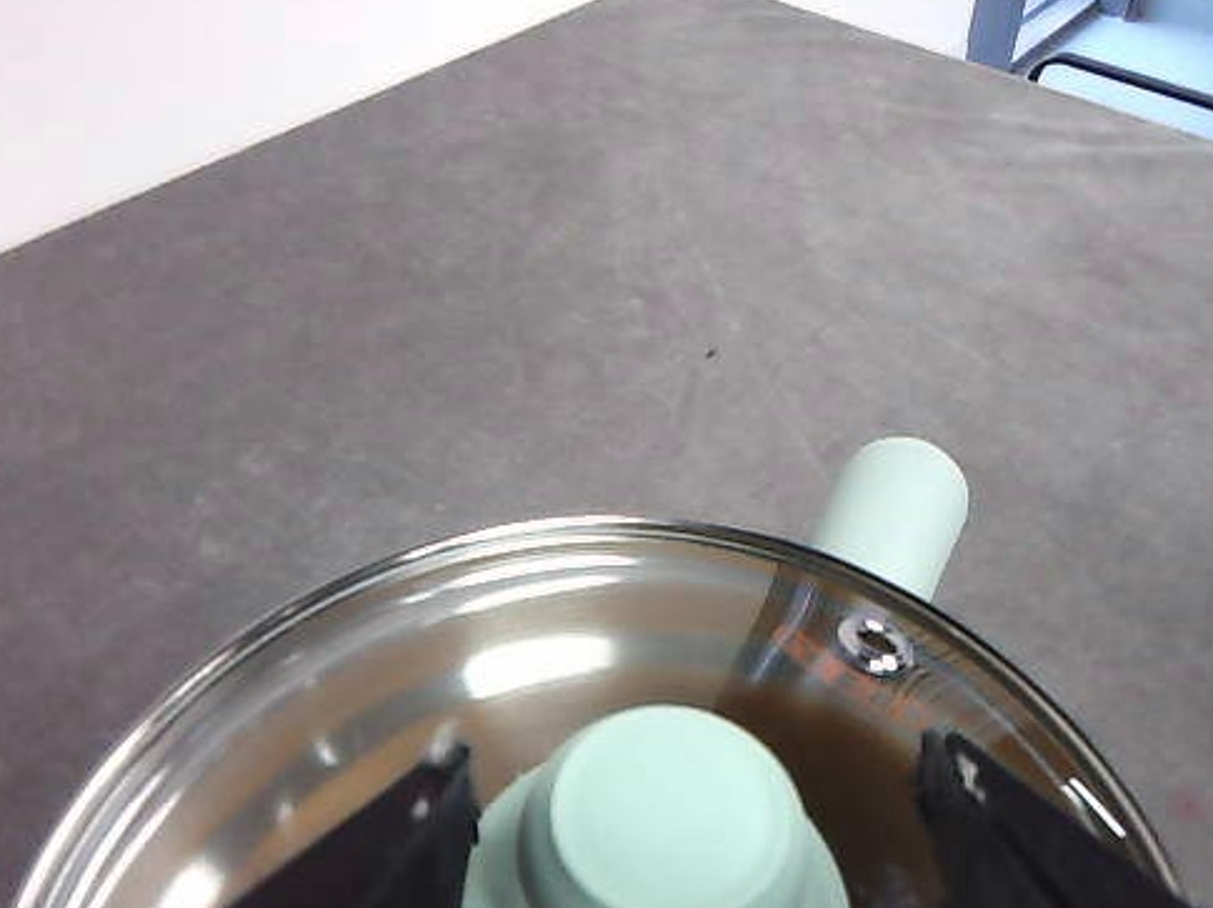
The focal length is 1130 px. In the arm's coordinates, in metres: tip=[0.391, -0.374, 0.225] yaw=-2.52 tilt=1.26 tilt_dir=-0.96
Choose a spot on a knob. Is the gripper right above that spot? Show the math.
Knob: pixel (661, 891)
Spot straight below the gripper: (713, 787)
Error right in the image ≈ -0.006 m
Error up in the image ≈ -0.012 m
Image right, in the arm's axes = (cos(yaw), sin(yaw)) = (cos(-2.52), sin(-2.52)) = (-0.813, -0.582)
Image up, in the arm's axes = (-sin(yaw), cos(yaw)) = (0.582, -0.813)
Move = error right · image right + error up · image up = -0.006 · (-0.813, -0.582) + (-0.012) · (0.582, -0.813) = (-0.002, 0.013) m
New position = tip + move = (0.391, -0.374) + (-0.002, 0.013) = (0.389, -0.361) m
Distance to move = √((-0.002)² + 0.013²) = 0.013 m
Lined up (within 0.02 m)? 0.013 < 0.02, so yes
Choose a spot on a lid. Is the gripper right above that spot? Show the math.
Lid: pixel (386, 679)
Spot straight below the gripper: (713, 787)
Error right in the image ≈ -0.051 m
Error up in the image ≈ 0.049 m
Image right, in the arm's axes = (cos(yaw), sin(yaw)) = (cos(-2.52), sin(-2.52)) = (-0.813, -0.582)
Image up, in the arm's axes = (-sin(yaw), cos(yaw)) = (0.582, -0.813)
Move = error right · image right + error up · image up = -0.051 · (-0.813, -0.582) + 0.049 · (0.582, -0.813) = (0.070, -0.010) m
New position = tip + move = (0.391, -0.374) + (0.070, -0.010) = (0.461, -0.384) m
Distance to move = √(0.070² + (-0.010)²) = 0.071 m
Lined up (within 0.02 m)? 0.071 ≥ 0.02, so no
